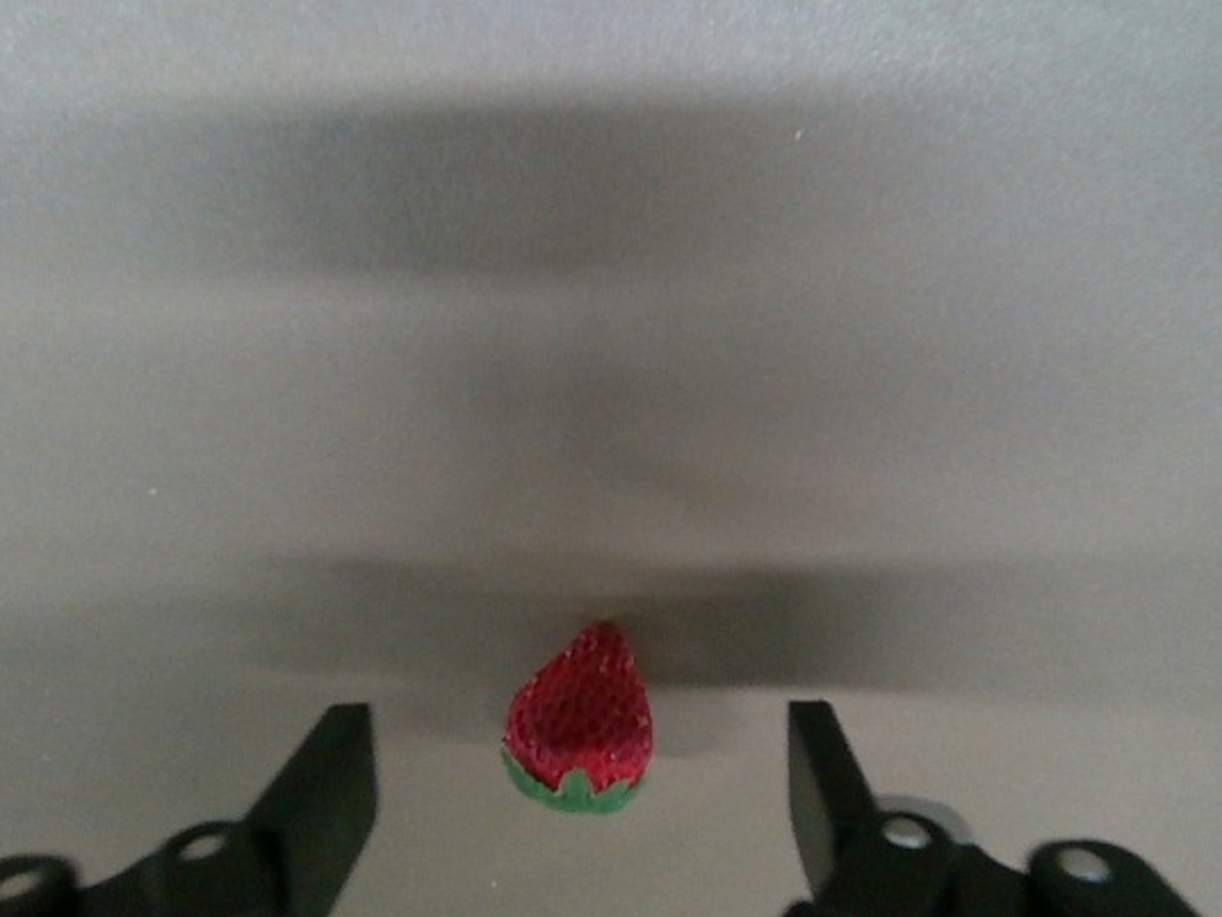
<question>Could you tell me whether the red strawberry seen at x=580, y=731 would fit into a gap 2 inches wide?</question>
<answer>Yes</answer>
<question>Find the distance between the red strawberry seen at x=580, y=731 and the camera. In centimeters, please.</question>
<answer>About 17.3 centimeters</answer>
